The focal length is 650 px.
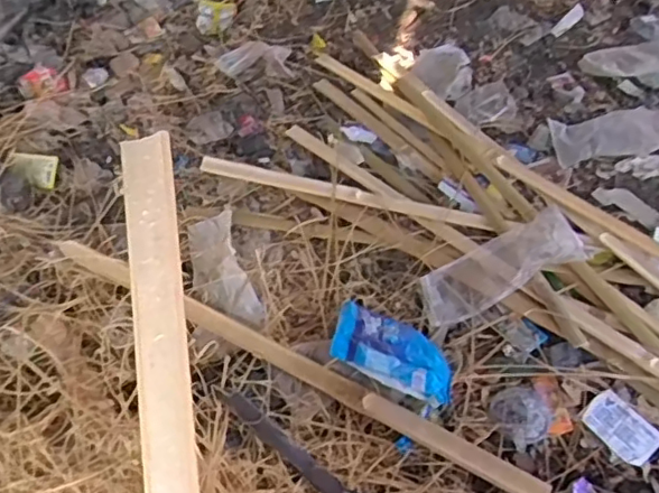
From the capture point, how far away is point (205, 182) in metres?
1.19

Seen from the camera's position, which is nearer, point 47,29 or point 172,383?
point 172,383

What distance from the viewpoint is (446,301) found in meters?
1.04

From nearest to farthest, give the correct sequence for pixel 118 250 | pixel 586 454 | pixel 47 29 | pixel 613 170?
pixel 586 454 < pixel 118 250 < pixel 613 170 < pixel 47 29

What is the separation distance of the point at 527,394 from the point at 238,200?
23.29 inches

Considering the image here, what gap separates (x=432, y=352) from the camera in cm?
99.8

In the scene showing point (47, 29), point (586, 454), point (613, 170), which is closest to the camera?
point (586, 454)

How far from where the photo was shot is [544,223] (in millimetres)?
1102

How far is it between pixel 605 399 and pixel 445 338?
0.25 metres

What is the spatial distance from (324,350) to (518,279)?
339 mm

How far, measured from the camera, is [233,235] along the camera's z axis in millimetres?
1130

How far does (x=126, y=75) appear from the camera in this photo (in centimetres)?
139.2

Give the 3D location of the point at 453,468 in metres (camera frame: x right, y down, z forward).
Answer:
(0.173, 0.310, 0.907)

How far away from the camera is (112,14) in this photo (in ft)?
4.92

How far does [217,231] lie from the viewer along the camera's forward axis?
109.3cm

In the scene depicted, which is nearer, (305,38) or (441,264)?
(441,264)

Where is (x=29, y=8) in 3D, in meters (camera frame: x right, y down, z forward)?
(-0.644, -0.511, 1.398)

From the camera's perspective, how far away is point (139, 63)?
4.654ft

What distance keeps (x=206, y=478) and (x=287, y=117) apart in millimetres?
785

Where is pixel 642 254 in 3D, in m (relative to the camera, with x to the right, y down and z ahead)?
(0.538, 0.014, 1.118)

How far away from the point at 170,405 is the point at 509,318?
0.84 metres

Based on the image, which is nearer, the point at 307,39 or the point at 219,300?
the point at 219,300

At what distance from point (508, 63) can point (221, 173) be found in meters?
0.70
